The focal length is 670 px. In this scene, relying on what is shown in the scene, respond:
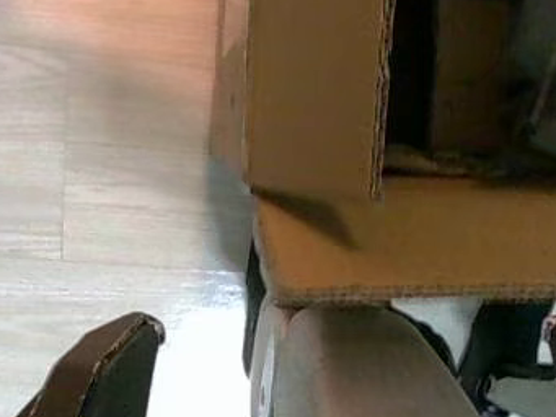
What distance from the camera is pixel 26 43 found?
561mm

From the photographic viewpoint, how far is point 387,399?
178 mm

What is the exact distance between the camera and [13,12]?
55.7 cm

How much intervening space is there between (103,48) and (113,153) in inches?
3.40

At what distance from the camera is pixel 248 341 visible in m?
0.61

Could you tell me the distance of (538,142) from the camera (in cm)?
37.6

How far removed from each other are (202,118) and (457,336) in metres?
0.32

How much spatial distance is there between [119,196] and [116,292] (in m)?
0.09

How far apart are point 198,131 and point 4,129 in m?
0.16

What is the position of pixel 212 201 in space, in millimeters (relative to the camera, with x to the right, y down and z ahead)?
(-57, -5, 592)

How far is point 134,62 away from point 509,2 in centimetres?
30.2

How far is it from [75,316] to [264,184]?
364mm

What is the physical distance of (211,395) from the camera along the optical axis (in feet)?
2.04

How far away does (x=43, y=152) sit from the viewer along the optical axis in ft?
1.88

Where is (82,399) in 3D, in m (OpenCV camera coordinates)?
(-0.024, 0.023, 0.080)

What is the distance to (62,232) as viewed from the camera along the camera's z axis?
1.906 feet

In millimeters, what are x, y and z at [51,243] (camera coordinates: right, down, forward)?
(-195, 31, 581)

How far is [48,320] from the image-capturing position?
0.59 metres
